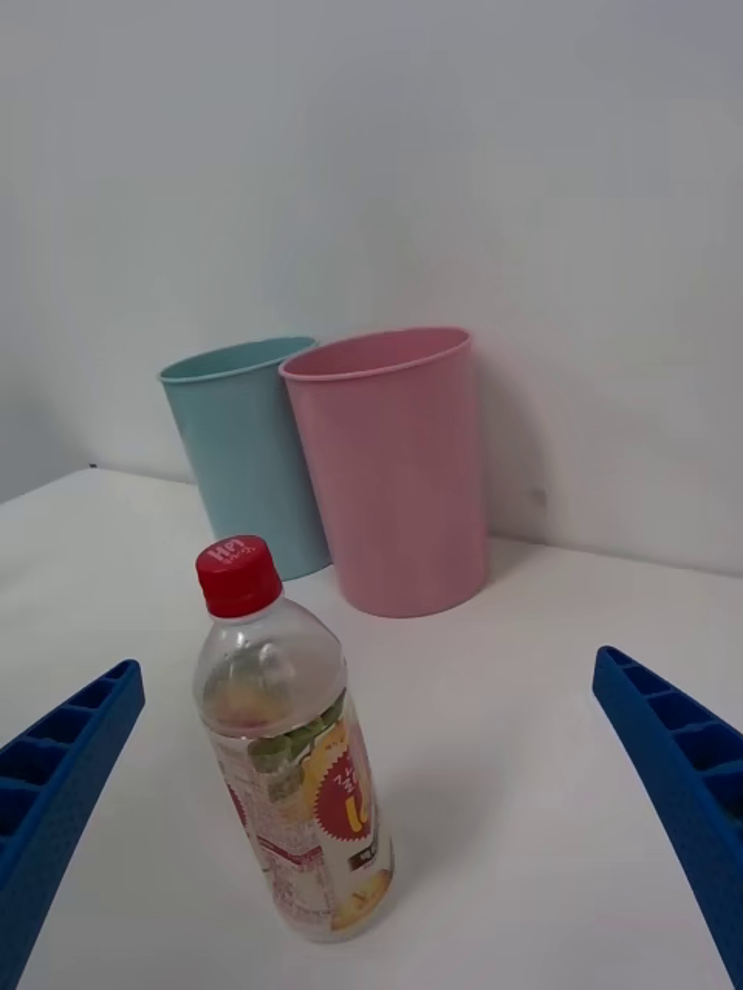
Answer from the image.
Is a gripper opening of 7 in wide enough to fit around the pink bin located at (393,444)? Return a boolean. True
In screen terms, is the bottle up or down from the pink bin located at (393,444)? down
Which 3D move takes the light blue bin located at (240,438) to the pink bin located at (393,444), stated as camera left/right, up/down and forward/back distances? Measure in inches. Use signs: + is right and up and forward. (5.4, -0.6, -3.7)
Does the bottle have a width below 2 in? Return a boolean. False
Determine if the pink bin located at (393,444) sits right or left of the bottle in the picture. right
